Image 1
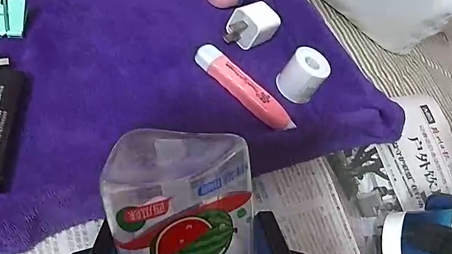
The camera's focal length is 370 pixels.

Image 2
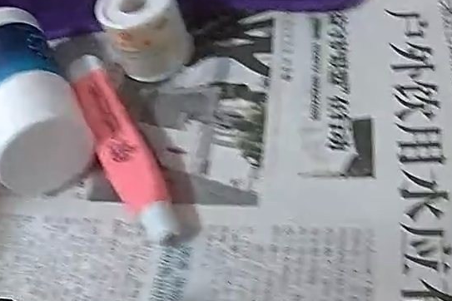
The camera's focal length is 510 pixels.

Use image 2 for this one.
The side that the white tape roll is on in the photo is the left.
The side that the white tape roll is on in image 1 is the right.
